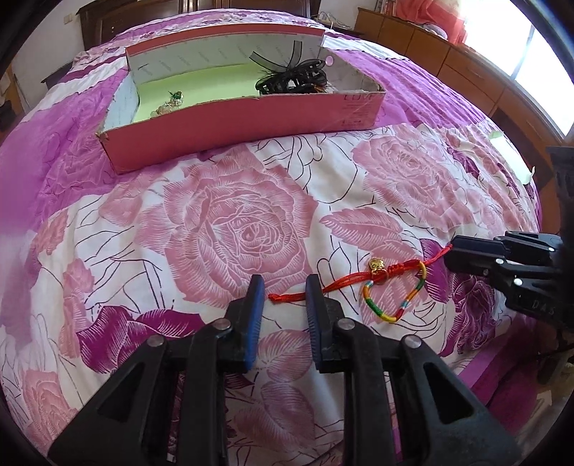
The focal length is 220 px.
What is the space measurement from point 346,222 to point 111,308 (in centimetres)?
15.8

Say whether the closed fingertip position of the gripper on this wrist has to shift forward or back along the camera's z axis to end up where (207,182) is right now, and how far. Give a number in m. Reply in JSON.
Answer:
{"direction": "forward", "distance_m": 0.023}

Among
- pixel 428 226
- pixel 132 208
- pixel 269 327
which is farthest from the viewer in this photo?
pixel 428 226

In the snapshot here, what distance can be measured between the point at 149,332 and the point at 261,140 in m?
0.165

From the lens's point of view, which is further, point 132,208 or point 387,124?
point 387,124

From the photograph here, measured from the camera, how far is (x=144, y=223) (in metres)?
0.124

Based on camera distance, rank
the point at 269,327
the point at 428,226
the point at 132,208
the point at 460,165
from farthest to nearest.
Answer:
the point at 460,165, the point at 428,226, the point at 132,208, the point at 269,327

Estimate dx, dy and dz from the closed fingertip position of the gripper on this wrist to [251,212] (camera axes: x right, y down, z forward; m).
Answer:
(-0.021, -0.046, 0.014)

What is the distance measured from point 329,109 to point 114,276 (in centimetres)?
21.0

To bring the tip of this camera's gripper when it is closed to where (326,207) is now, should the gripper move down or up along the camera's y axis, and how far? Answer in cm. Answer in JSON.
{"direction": "up", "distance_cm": 5.0}

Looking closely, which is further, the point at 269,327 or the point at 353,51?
the point at 353,51

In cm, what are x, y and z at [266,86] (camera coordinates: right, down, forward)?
(-1.8, -15.1, 19.7)

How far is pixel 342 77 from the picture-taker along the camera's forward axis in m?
0.245

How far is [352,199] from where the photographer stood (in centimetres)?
15.7

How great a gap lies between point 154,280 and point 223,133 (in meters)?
0.122

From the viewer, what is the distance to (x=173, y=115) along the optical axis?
12.8cm

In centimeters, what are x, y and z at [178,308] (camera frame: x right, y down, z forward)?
(-5.6, 4.2, 10.2)

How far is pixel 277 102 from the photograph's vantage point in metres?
0.152

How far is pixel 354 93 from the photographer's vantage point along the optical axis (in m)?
0.167

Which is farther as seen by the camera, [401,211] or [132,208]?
[401,211]

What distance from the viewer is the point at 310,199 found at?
0.507 feet

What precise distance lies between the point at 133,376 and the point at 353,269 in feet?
0.403

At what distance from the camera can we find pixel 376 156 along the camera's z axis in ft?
0.631

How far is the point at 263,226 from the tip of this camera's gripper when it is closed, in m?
0.039

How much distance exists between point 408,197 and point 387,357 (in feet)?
0.457

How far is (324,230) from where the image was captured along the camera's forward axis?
0.141 metres

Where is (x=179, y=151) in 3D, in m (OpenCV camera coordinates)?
(-0.085, -0.064, 0.159)
